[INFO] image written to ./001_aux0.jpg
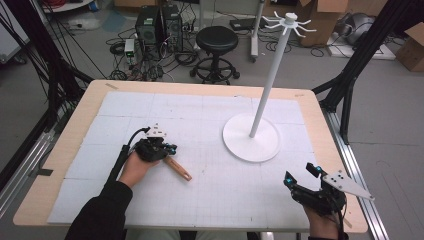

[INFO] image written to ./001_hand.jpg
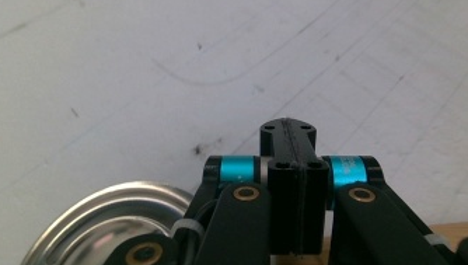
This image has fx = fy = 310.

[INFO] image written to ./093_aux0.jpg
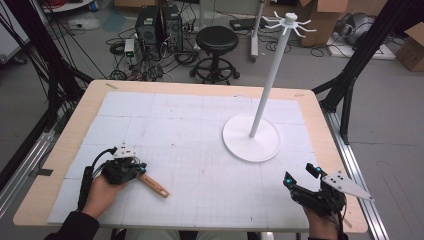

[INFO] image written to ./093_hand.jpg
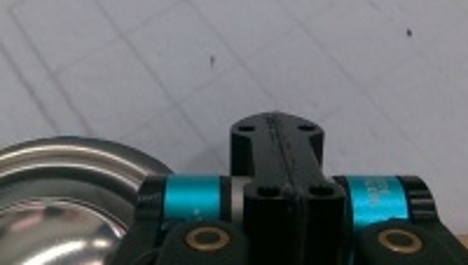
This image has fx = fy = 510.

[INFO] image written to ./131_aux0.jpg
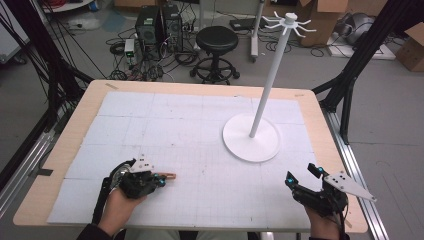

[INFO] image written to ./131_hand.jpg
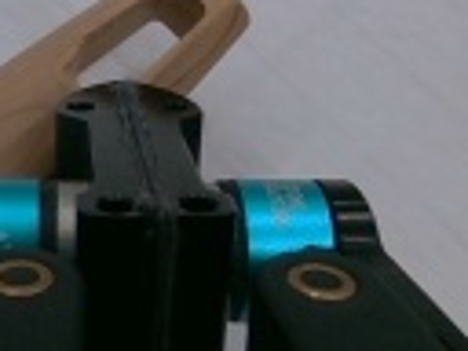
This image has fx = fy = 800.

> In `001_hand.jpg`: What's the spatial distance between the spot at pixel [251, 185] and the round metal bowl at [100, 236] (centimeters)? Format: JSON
{"result_cm": 6}
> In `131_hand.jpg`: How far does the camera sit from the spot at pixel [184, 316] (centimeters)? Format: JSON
{"result_cm": 8}
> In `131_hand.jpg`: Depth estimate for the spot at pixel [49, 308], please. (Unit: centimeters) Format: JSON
{"result_cm": 6}
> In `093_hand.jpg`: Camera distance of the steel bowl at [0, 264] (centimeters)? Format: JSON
{"result_cm": 9}
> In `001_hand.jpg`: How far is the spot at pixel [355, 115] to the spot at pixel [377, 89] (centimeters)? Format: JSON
{"result_cm": 2}
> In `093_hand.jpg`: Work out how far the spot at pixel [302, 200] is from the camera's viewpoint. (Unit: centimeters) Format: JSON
{"result_cm": 8}
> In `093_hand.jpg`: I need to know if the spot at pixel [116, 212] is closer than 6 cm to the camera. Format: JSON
{"result": false}
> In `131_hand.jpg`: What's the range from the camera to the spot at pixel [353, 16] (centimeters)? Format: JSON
{"result_cm": 15}
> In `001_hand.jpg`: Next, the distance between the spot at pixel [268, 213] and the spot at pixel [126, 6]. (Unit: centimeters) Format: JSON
{"result_cm": 15}
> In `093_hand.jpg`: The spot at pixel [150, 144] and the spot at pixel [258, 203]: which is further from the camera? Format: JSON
{"result": "spot at pixel [150, 144]"}
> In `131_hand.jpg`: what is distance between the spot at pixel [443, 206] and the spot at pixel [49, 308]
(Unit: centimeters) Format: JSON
{"result_cm": 9}
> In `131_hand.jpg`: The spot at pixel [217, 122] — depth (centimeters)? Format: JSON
{"result_cm": 14}
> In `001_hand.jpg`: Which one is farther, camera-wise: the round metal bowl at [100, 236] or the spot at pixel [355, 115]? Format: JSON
{"result": "spot at pixel [355, 115]"}
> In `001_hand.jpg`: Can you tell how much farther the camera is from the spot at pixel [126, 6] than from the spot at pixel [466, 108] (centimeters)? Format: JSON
{"result_cm": 3}
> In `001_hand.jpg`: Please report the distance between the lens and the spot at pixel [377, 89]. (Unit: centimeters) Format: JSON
{"result_cm": 14}
